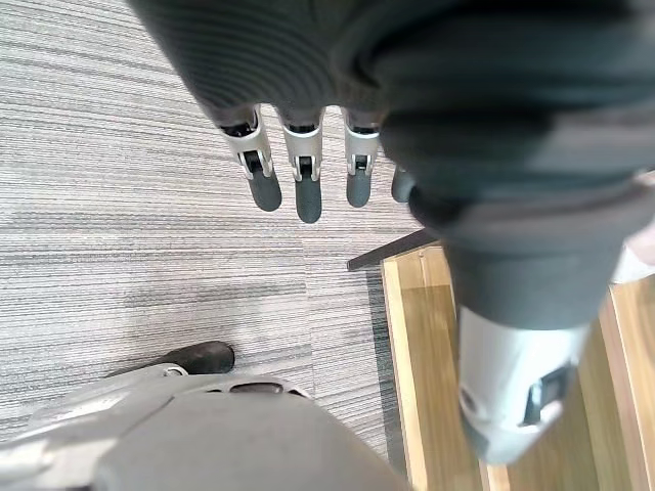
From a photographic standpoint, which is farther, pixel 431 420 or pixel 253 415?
pixel 431 420

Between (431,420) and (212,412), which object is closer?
(212,412)

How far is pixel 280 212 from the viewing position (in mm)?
602

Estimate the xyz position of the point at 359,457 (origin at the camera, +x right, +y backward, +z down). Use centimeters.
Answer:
(0.7, -9.1, 6.0)

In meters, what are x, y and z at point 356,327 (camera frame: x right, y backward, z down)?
(0.043, -0.630, 0.150)

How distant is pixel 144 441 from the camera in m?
0.095

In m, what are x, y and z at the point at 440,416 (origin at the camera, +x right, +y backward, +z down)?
(0.183, -0.536, 0.283)

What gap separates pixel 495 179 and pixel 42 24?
0.745 metres

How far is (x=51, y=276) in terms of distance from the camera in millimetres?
437

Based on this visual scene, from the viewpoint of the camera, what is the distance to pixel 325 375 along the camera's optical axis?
1.919ft

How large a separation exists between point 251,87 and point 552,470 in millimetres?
484

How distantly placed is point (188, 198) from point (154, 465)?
1.702ft

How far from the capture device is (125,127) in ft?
1.665

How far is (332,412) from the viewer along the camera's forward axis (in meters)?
0.578

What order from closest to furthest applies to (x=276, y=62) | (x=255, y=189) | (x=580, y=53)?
1. (x=580, y=53)
2. (x=276, y=62)
3. (x=255, y=189)

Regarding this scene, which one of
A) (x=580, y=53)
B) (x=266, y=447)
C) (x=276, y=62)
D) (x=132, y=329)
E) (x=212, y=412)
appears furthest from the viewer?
(x=132, y=329)

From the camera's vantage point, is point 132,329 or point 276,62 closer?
point 276,62

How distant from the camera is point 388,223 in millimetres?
709

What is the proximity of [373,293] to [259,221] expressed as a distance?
0.917ft

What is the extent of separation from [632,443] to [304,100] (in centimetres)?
36.4

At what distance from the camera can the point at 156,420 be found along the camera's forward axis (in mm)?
107

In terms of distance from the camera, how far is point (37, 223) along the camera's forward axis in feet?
1.442

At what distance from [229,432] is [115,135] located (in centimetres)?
57.4
